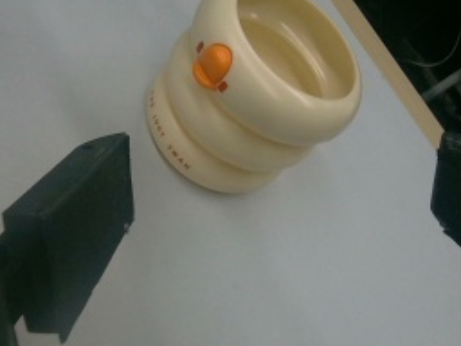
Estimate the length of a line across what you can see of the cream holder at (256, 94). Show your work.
Physical size ≈ 12.4 cm
Edge pixels: (172, 163), (323, 13)
Size in the image = √((323 − 172)² + (163 − 13)²) = 213 px
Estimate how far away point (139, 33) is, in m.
0.280
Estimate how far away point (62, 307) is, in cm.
6.6
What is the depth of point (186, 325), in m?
0.197
